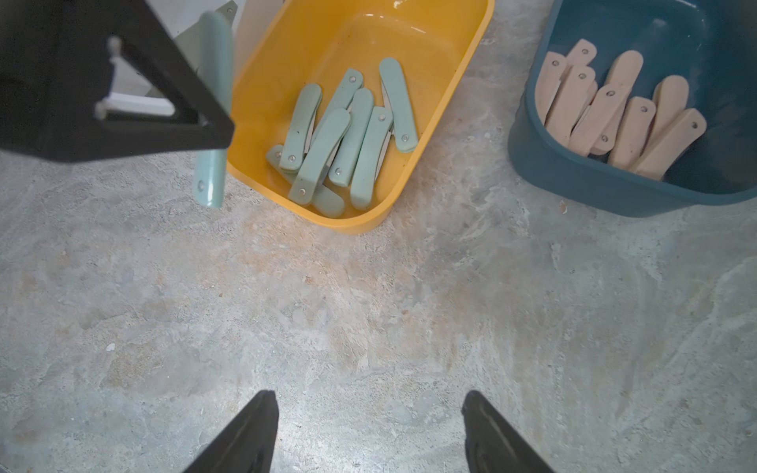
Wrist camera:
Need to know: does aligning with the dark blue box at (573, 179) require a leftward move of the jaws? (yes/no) No
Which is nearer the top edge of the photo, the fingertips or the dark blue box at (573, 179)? The dark blue box at (573, 179)
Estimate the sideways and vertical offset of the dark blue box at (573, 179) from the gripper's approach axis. 15.9 centimeters right / 4.1 centimeters up
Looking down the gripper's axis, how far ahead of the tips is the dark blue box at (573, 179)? 14.7 centimeters
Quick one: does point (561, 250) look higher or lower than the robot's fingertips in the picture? Higher
